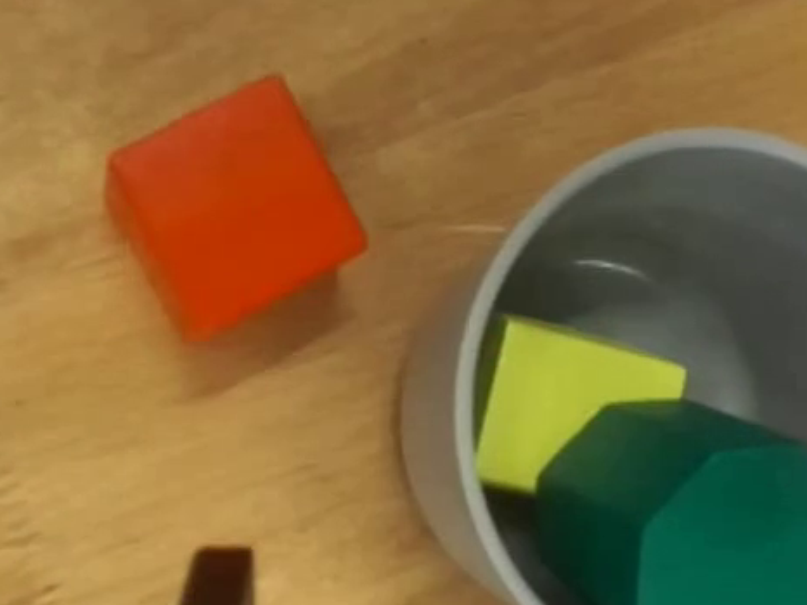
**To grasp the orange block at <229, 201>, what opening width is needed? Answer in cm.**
3.4 cm

